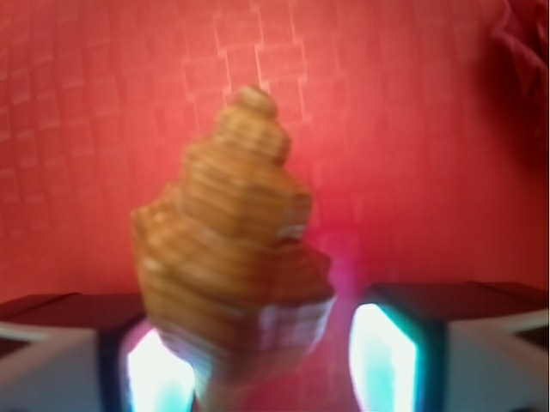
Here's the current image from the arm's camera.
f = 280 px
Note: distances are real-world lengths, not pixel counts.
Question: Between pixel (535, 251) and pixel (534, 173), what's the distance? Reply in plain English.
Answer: Around 0.8 inches, point to point.

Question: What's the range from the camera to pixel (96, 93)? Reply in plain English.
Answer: 2.8 inches, roughly.

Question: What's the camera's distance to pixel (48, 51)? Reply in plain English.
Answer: 2.8 inches, roughly.

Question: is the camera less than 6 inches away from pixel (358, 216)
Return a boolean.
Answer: True

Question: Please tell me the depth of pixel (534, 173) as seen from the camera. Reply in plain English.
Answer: 2.5 inches.

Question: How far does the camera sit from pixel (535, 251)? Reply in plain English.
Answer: It's about 2.6 inches away.

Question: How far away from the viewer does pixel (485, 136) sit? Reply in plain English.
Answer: That's 2.5 inches.

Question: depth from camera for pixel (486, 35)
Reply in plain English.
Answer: Around 2.4 inches.

